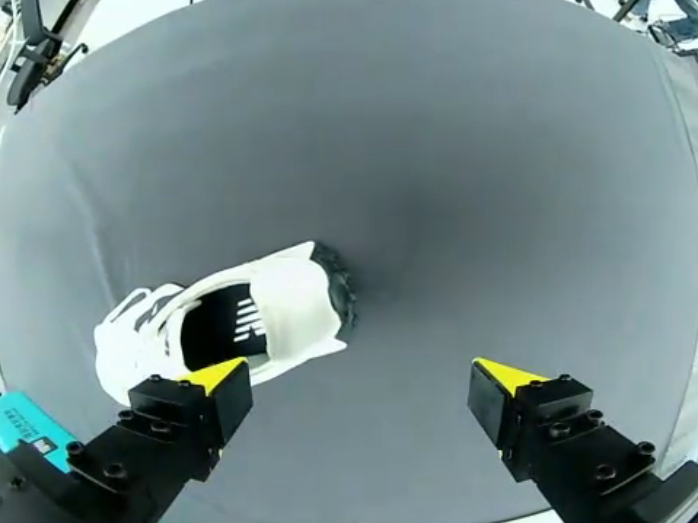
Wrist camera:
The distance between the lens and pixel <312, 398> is 257 mm.
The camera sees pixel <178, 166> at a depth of 272 mm.
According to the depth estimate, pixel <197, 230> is 268 mm from the camera.
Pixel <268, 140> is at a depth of 260 mm.
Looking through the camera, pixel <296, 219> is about 257 mm away.
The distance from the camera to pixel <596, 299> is 227 mm.
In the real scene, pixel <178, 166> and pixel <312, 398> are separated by 262 mm, point to point.
